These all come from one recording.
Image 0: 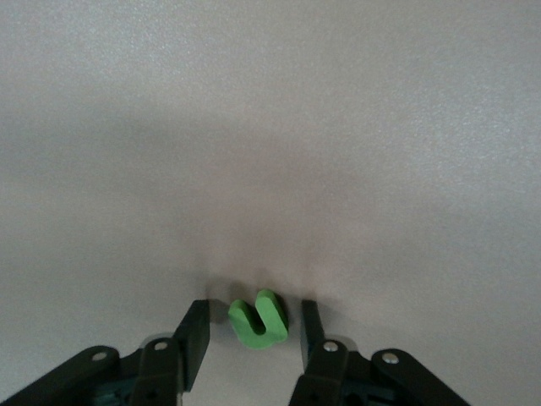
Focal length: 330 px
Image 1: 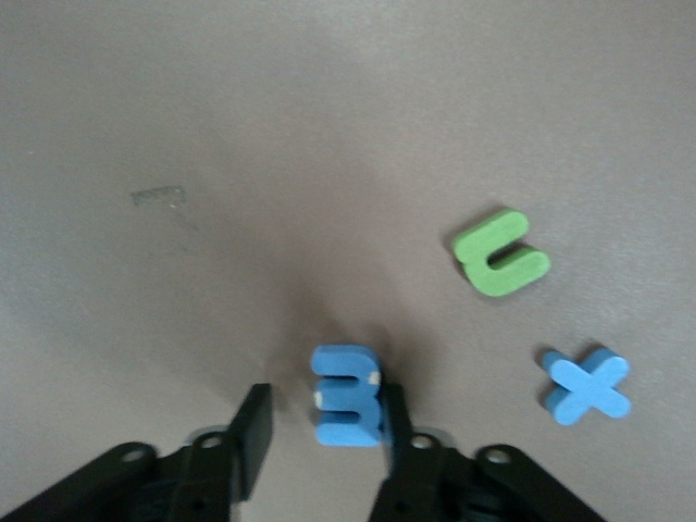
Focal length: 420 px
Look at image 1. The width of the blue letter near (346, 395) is 0.9 in.
